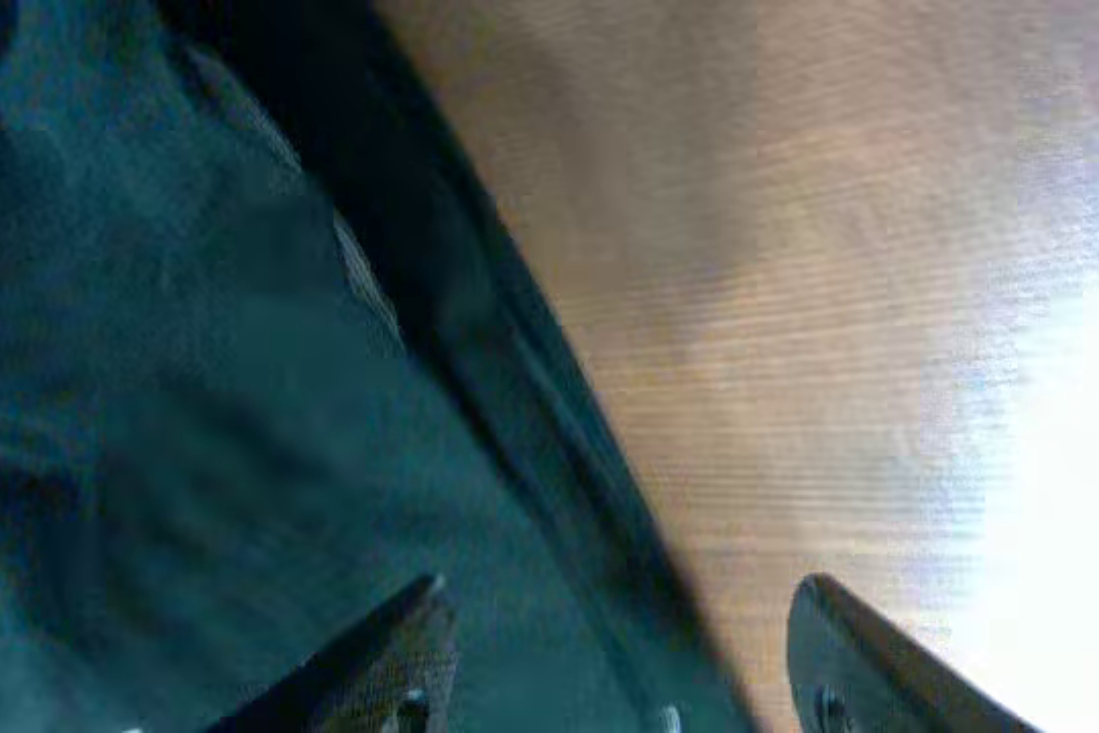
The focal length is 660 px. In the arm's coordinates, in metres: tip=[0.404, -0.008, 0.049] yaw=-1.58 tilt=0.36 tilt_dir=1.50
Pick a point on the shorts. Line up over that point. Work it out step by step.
Shorts: at (182, 410)
Spot straight below the gripper: (715, 424)
Gap right in the picture ≈ -0.154 m
Gap up in the picture ≈ -0.019 m (measured in the arm's xy plane; from this camera angle, the point appears above the landing spot)
Picture right, in the arm's axes = (cos(yaw), sin(yaw)) = (cos(-1.58), sin(-1.58)) = (-0.009, -1.000)
Picture up, in the arm's axes = (-sin(yaw), cos(yaw)) = (1.000, -0.009)
Move = gap right * picture right + gap up * picture up = -0.154 * (-0.009, -1.000) + (-0.019) * (1.000, -0.009) = (-0.018, 0.154) m
Target = tip + move = (0.404, -0.008) + (-0.018, 0.154) = (0.386, 0.146) m
Distance to move = sqrt((-0.018)^2 + 0.154^2) = 0.155 m
Lined up to begin with (within 0.02 m)? 0.155 >= 0.02, so no
